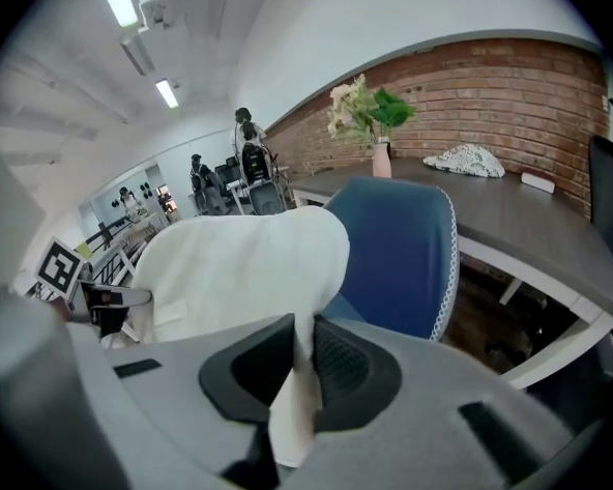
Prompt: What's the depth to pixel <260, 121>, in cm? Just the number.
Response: 219.6

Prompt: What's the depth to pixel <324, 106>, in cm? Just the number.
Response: 119.6

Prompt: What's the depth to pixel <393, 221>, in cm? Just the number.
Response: 29.2

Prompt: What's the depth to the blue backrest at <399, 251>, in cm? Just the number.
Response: 28.3

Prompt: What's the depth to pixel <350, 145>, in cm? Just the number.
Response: 123.4

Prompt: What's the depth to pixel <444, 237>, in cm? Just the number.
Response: 20.4

